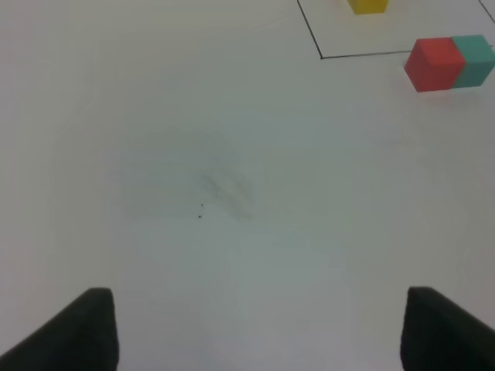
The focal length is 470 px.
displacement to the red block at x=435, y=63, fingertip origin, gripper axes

right 0.184 m, up 0.005 m and forward 0.385 m

